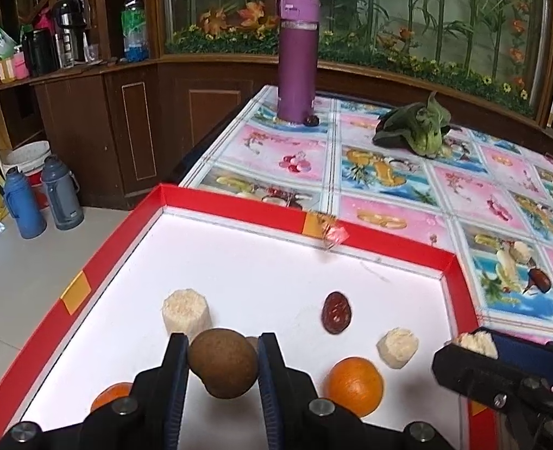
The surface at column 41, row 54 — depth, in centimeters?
about 108.8 cm

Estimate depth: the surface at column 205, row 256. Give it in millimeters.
about 243 mm

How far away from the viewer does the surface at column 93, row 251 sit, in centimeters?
about 128.5 cm

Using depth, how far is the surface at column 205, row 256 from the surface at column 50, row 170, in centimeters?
about 140.3 cm

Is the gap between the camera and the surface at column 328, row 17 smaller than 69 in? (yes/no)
yes

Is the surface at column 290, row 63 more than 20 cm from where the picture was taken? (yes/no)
yes

